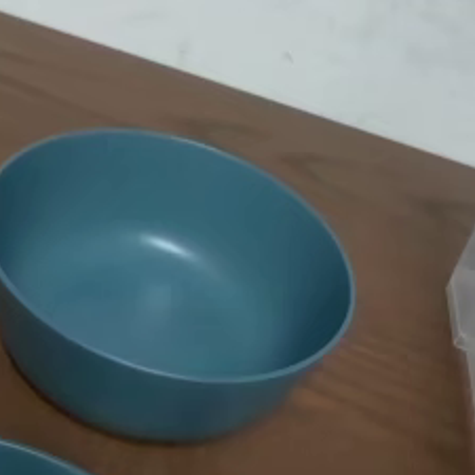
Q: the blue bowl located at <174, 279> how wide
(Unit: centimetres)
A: 16.2
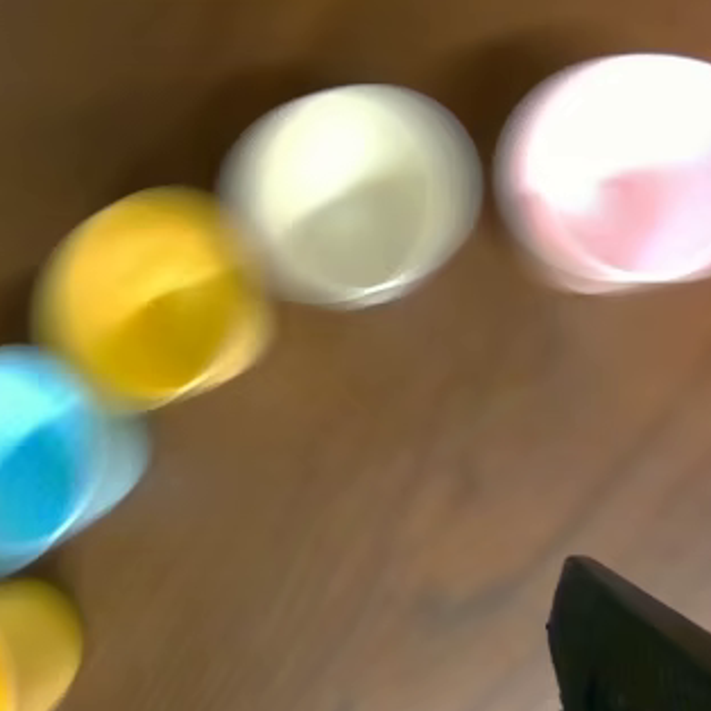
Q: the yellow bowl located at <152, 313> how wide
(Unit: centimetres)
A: 8.2
